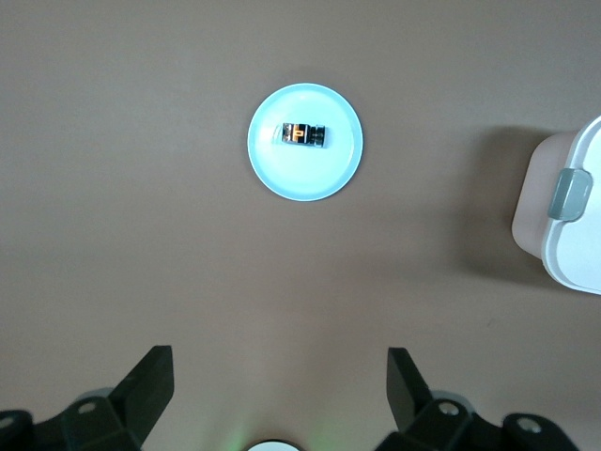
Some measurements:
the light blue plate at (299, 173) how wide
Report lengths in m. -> 0.185
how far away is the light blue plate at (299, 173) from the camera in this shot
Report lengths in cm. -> 60.3
